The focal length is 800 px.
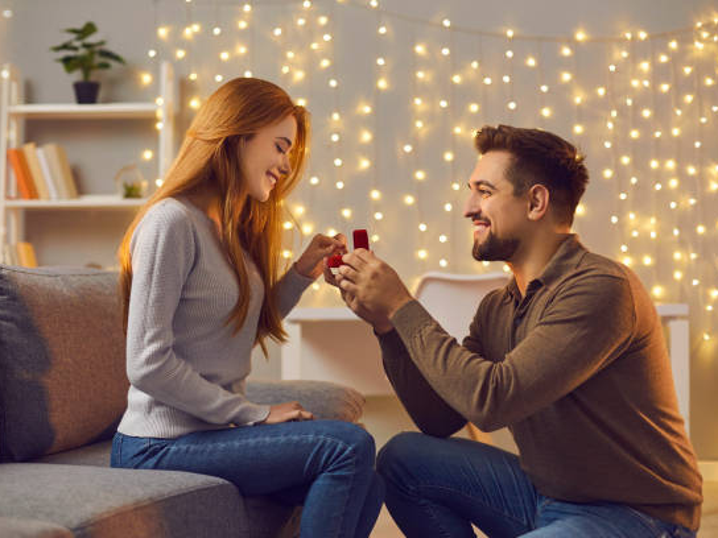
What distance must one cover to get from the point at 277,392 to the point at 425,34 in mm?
1992

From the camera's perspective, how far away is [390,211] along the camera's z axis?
335cm

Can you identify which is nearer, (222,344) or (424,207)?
(222,344)

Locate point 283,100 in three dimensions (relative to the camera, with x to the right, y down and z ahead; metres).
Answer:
(-0.15, -0.34, 1.61)

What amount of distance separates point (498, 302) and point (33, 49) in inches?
106

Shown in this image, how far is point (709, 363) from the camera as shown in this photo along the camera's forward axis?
3.30m

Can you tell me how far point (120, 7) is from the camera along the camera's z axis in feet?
11.3

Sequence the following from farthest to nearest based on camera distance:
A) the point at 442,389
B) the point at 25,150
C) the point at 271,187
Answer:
the point at 25,150 > the point at 271,187 > the point at 442,389

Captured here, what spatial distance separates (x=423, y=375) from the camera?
4.81ft

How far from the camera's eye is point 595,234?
10.9ft

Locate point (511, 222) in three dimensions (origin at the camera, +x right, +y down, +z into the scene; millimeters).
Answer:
(285, -88, 1498)

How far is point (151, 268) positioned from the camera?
137 centimetres

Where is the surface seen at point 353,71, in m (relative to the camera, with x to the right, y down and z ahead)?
(-0.03, -0.83, 3.38)

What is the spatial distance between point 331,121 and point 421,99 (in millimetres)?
390

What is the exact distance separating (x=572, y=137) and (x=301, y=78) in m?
1.16

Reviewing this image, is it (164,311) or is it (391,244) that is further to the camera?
(391,244)

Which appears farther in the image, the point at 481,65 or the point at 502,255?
the point at 481,65

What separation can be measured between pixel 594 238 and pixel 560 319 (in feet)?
7.08

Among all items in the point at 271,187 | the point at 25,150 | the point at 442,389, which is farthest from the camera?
the point at 25,150

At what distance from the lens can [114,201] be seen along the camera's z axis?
3203mm

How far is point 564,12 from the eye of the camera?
11.1 ft

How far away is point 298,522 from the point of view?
1670mm

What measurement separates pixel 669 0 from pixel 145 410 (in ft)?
9.57
